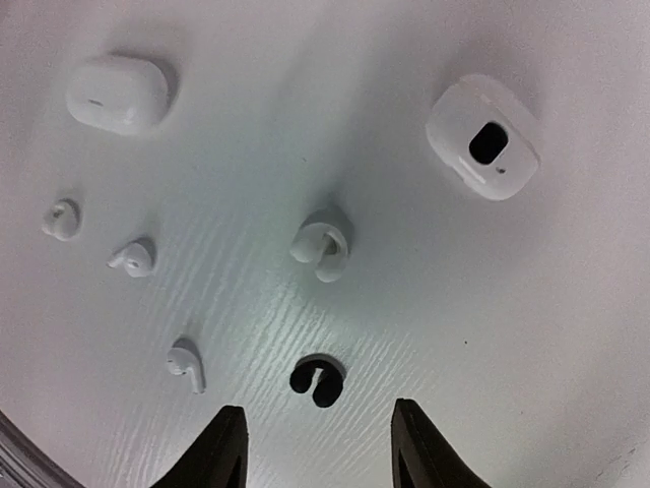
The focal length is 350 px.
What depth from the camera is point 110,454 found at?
20.8cm

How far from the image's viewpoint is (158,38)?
0.509 ft

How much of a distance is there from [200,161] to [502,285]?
0.533 feet

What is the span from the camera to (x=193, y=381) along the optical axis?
0.180 meters

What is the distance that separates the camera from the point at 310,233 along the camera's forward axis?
0.159 metres

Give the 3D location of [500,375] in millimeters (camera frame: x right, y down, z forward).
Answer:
(100, 72, 165)

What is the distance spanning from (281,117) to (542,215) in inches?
5.40

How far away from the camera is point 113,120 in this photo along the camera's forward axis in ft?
0.484

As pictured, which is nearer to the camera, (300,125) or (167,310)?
(300,125)

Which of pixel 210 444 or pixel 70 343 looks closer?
pixel 210 444

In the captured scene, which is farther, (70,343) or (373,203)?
(70,343)

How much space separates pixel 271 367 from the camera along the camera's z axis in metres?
0.177

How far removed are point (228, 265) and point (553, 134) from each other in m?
0.178

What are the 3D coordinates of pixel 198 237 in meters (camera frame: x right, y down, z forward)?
(-0.060, -0.004, 0.169)

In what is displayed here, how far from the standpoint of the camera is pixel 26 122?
0.172 m

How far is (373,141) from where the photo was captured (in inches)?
6.06

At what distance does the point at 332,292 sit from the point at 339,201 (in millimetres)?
43

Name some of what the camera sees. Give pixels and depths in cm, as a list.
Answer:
- white hooked bud (323,244): 15.8 cm
- white pill-shaped case (117,94): 14.2 cm
- black earbud (315,378): 17.4 cm
- small white case (484,137): 12.8 cm
